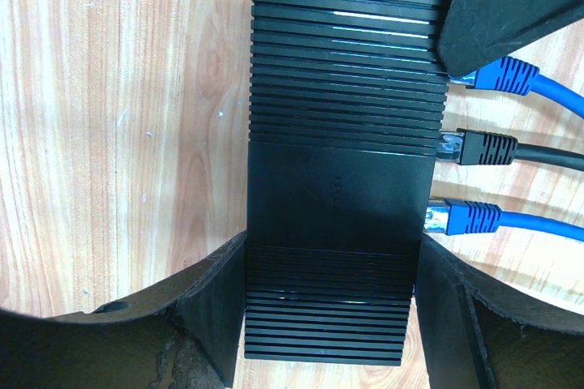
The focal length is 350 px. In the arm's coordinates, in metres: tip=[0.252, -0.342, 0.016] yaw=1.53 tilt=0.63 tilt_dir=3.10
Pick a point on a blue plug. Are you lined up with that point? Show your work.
Blue plug: pixel (493, 77)
Where the gripper would land if it went straight down: (333, 238)
Gap right in the picture: about 0.055 m
Gap up in the picture: about 0.065 m
Picture right, in the arm's axes = (cos(yaw), sin(yaw)) = (cos(1.53), sin(1.53)) = (0.041, 0.999)
Picture up, in the arm's axes = (-sin(yaw), cos(yaw)) = (-0.999, 0.041)
Move = gap right * picture right + gap up * picture up = 0.055 * (0.041, 0.999) + 0.065 * (-0.999, 0.041) = (-0.063, 0.058) m
New position = tip + move = (0.252, -0.342) + (-0.063, 0.058) = (0.189, -0.284) m
Distance to move = sqrt((-0.063)^2 + 0.058^2) = 0.086 m
Lined up (within 0.02 m)? 0.086 >= 0.02, so no
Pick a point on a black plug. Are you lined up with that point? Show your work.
Black plug: pixel (477, 148)
Where the gripper would land if it went straight down: (333, 238)
Gap right in the picture: about 0.053 m
Gap up in the picture: about 0.040 m
Picture right, in the arm's axes = (cos(yaw), sin(yaw)) = (cos(1.53), sin(1.53)) = (0.041, 0.999)
Picture up, in the arm's axes = (-sin(yaw), cos(yaw)) = (-0.999, 0.041)
Move = gap right * picture right + gap up * picture up = 0.053 * (0.041, 0.999) + 0.040 * (-0.999, 0.041) = (-0.038, 0.055) m
New position = tip + move = (0.252, -0.342) + (-0.038, 0.055) = (0.214, -0.287) m
Distance to move = sqrt((-0.038)^2 + 0.055^2) = 0.067 m
Lined up (within 0.02 m)? 0.067 >= 0.02, so no
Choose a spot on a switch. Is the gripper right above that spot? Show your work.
Switch: pixel (339, 186)
Where the gripper would land if it went straight down: (333, 238)
Gap right in the picture: about 0.002 m
Gap up in the picture: about 0.027 m
Picture right, in the arm's axes = (cos(yaw), sin(yaw)) = (cos(1.53), sin(1.53)) = (0.041, 0.999)
Picture up, in the arm's axes = (-sin(yaw), cos(yaw)) = (-0.999, 0.041)
Move = gap right * picture right + gap up * picture up = 0.002 * (0.041, 0.999) + 0.027 * (-0.999, 0.041) = (-0.027, 0.003) m
New position = tip + move = (0.252, -0.342) + (-0.027, 0.003) = (0.225, -0.339) m
Distance to move = sqrt((-0.027)^2 + 0.003^2) = 0.027 m
Lined up (within 0.02 m)? 0.027 >= 0.02, so no
